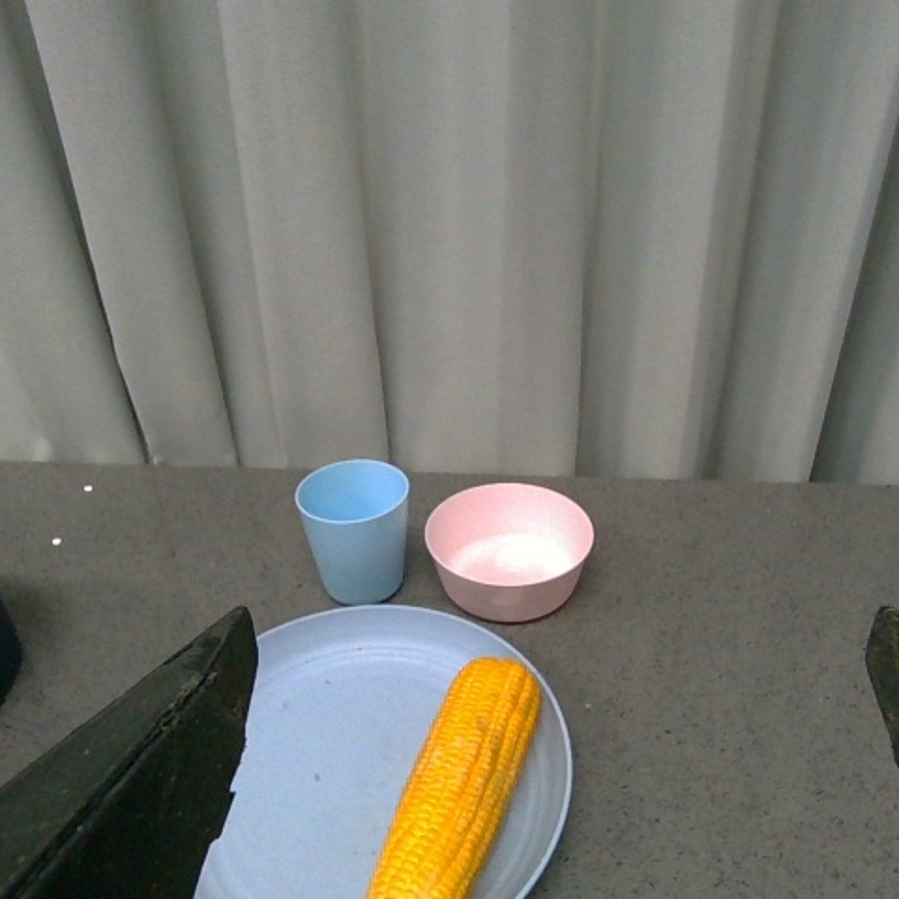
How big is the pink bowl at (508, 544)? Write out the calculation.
Real span ≈ 11.5 cm
Edges: (429, 552), (589, 552)
Apparent span = 589 − 429 = 160 px
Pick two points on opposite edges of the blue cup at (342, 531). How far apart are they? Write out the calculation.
Real span ≈ 6.6 cm
Edges: (306, 531), (405, 531)
Apparent span = 405 − 306 = 99 px
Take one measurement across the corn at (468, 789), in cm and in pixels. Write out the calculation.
Real span ≈ 4.7 cm
Edges: (415, 769), (506, 803)
Apparent span = √((506 − 415)² + (803 − 769)²) = 97 px
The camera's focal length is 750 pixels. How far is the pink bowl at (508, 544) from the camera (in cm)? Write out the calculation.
Distance from the camera = focal length × real span / apparent span = 750 × 11.5 / 160 = 53.9 cm
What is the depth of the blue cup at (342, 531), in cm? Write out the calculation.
Distance from the camera = focal length × real span / apparent span = 750 × 6.6 / 99 = 50.0 cm
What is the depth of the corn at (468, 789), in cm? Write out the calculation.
Distance from the camera = focal length × real span / apparent span = 750 × 4.7 / 97 = 36.3 cm
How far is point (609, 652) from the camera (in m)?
0.491
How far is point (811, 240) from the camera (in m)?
0.577
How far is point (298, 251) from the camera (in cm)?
57.4
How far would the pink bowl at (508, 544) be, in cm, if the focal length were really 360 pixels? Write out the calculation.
Distance from the camera = focal length × real span / apparent span = 360 × 11.5 / 160 = 25.9 cm
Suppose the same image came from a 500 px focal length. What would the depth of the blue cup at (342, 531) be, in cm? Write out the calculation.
Distance from the camera = focal length × real span / apparent span = 500 × 6.6 / 99 = 33.3 cm
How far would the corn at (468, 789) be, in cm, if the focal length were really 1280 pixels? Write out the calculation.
Distance from the camera = focal length × real span / apparent span = 1280 × 4.7 / 97 = 62.0 cm
